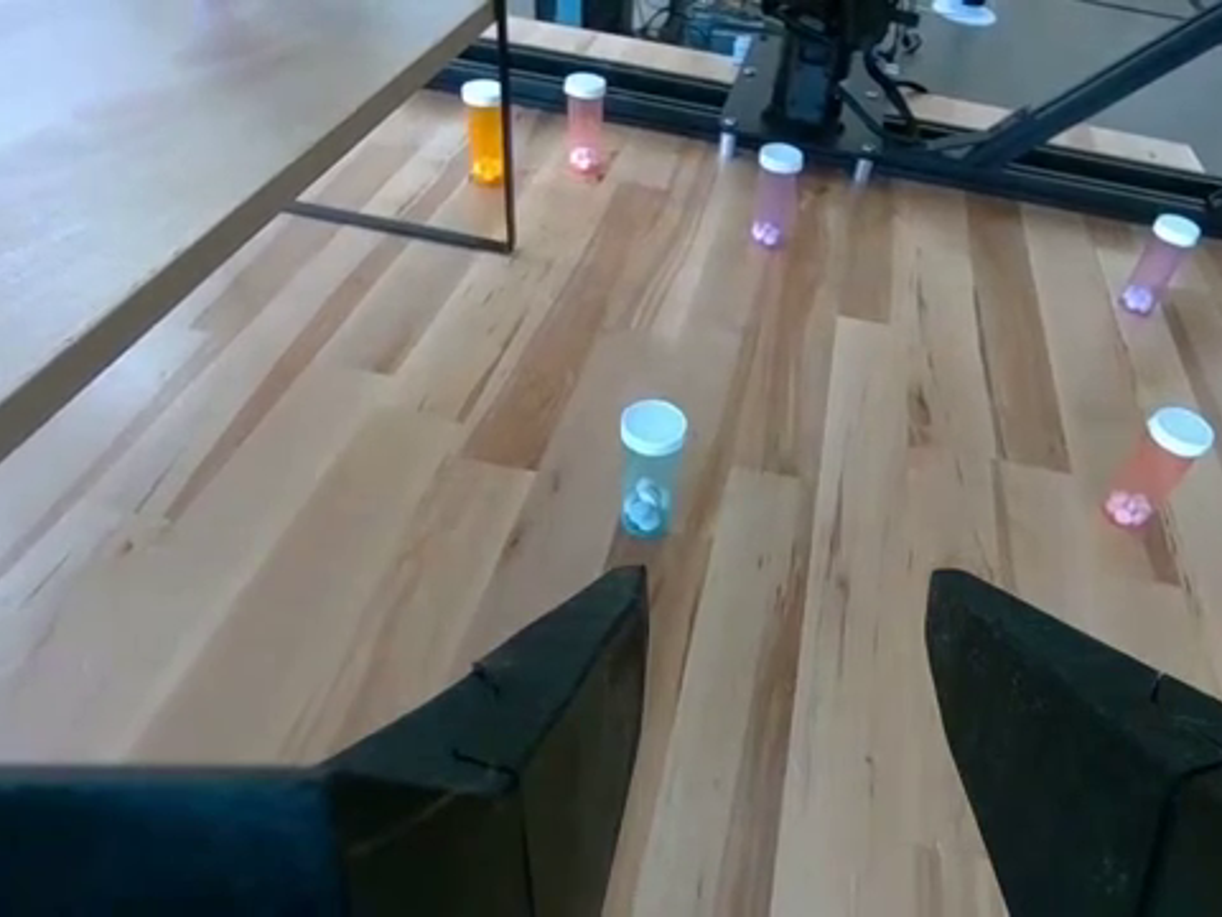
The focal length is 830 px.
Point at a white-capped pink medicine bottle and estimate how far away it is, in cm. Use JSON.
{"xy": [777, 156], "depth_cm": 51.8}
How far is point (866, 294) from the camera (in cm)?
52.7
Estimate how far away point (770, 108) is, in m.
0.643
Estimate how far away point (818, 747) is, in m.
0.311
